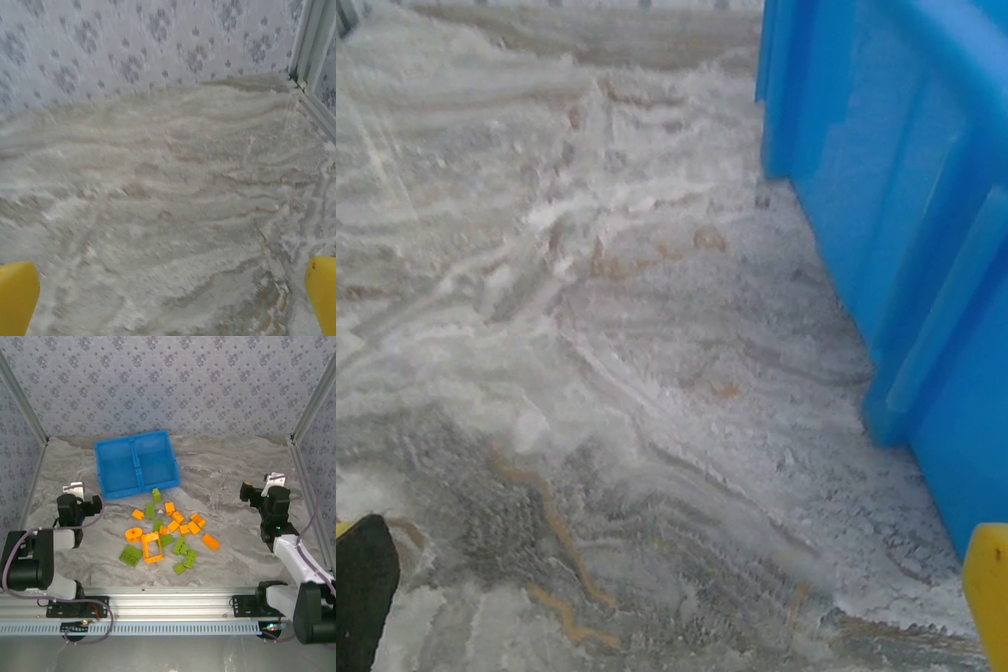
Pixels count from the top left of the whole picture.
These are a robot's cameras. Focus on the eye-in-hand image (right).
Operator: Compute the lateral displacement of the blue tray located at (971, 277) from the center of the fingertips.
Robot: 6.7 cm right
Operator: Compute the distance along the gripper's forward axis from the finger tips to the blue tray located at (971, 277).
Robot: about 5.6 cm
